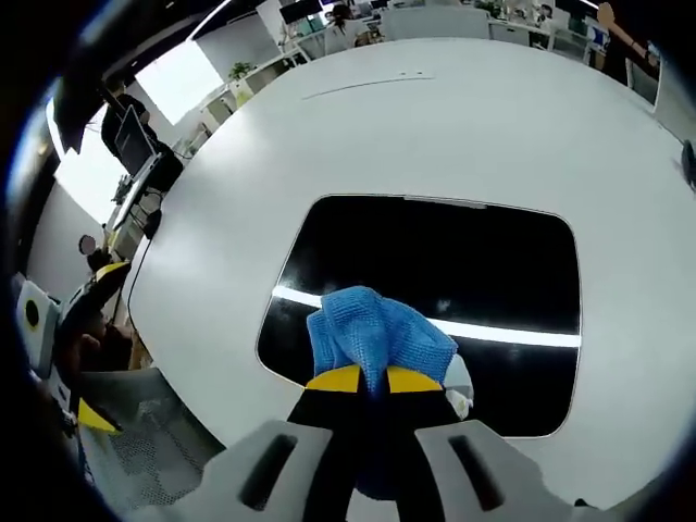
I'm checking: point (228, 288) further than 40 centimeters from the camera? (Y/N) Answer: N
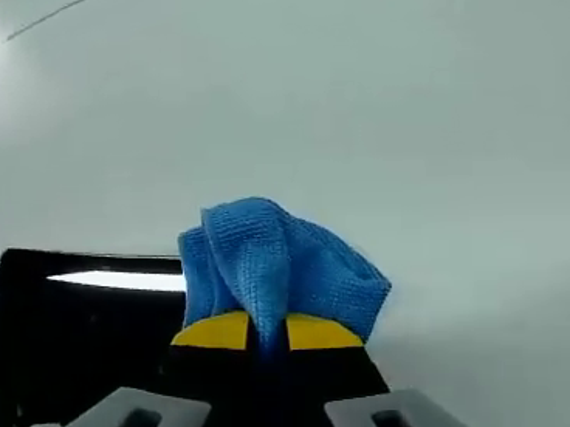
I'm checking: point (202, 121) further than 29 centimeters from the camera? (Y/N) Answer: N
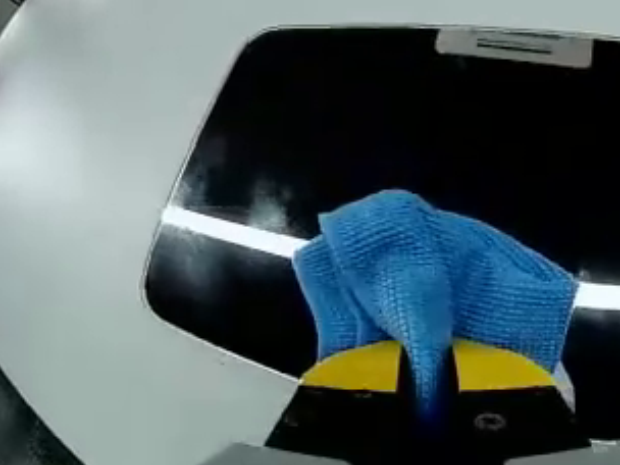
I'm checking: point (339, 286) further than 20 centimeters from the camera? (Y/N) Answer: N
